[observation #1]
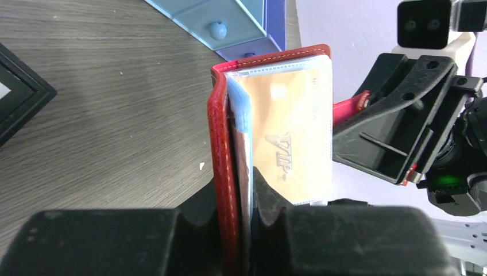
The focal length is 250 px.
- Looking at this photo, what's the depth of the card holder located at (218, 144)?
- 0.076 metres.
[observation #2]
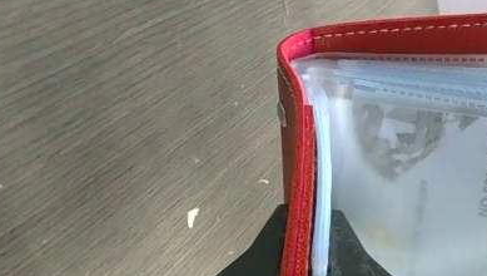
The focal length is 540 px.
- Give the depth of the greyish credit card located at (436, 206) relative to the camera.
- 0.128 metres.
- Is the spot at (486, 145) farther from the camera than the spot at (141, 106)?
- No.
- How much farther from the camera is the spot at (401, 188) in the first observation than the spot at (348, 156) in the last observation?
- 0.575 metres.
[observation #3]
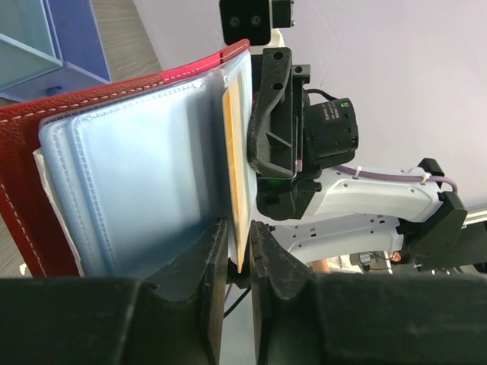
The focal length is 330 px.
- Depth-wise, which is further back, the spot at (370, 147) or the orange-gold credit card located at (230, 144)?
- The spot at (370, 147).
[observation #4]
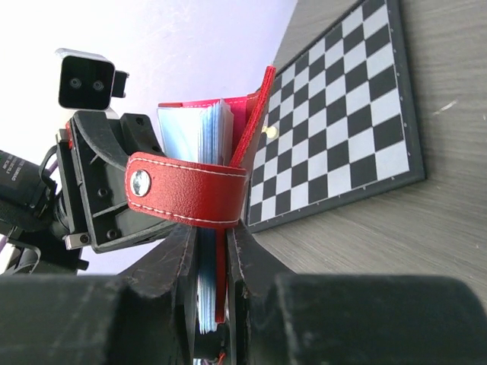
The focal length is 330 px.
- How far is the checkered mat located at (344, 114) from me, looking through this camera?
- 0.446 metres.
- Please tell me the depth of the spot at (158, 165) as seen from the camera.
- 0.110 metres.
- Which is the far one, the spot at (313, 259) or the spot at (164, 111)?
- The spot at (313, 259).
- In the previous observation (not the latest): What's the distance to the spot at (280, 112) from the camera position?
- 0.252 metres.
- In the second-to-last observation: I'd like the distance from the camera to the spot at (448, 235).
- 0.456 metres.
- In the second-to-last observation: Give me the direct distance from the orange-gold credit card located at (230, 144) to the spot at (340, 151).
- 0.239 metres.
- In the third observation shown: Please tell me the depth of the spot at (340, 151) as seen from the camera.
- 0.343 metres.
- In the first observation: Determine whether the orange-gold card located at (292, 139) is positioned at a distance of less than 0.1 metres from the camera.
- No.
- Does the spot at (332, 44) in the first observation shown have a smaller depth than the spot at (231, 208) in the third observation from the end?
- No.
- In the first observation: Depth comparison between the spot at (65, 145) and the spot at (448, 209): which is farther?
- The spot at (448, 209).
